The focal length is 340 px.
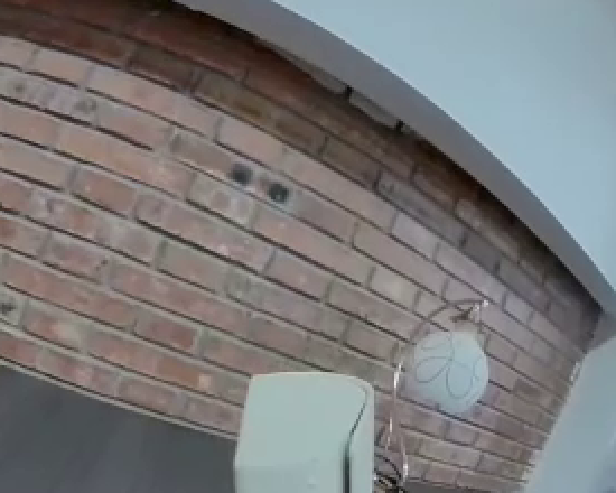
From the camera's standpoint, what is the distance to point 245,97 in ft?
1.800

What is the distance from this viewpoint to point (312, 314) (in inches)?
21.72

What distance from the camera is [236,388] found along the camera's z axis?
0.502 meters

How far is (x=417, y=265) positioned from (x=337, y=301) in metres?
0.175

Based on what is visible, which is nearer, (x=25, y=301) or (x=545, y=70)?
(x=25, y=301)

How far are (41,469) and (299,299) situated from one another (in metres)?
0.420

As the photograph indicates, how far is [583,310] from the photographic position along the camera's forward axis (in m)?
0.792

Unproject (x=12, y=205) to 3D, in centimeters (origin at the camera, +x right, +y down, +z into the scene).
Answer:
(-43.3, -9.0, 42.9)

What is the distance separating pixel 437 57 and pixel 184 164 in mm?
417

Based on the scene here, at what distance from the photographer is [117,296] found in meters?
0.464

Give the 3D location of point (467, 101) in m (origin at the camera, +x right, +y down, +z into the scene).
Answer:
(0.246, -0.241, 0.523)

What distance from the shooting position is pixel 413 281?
616mm

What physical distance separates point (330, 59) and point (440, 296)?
0.453m

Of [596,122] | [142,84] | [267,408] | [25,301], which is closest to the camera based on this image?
[267,408]

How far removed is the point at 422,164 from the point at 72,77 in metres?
0.600

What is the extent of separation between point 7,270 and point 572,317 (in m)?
1.227

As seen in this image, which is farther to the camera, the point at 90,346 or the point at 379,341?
the point at 379,341

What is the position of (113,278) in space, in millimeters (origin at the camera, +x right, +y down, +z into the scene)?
(-286, 35, 465)

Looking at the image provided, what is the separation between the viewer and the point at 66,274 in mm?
444

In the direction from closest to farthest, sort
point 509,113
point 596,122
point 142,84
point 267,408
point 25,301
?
point 267,408
point 25,301
point 142,84
point 509,113
point 596,122

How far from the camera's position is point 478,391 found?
0.400m

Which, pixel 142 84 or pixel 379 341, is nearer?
pixel 142 84

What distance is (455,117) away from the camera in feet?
1.681
